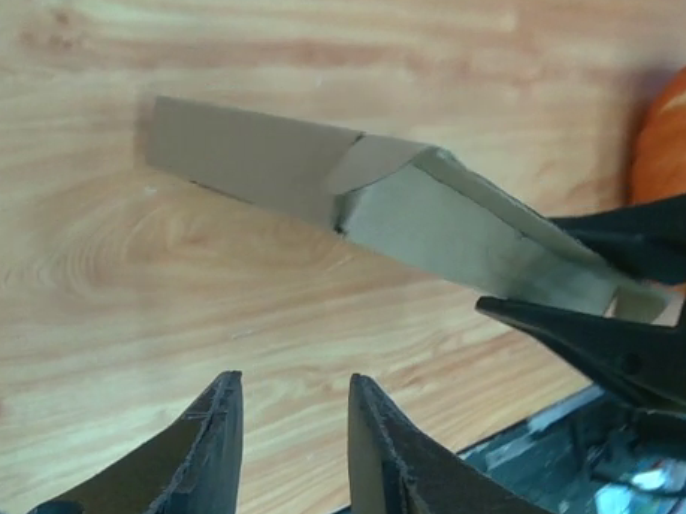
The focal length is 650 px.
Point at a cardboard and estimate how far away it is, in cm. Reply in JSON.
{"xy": [383, 190], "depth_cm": 19.0}
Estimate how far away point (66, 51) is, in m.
0.29
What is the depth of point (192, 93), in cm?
32.9
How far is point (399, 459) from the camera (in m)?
0.09
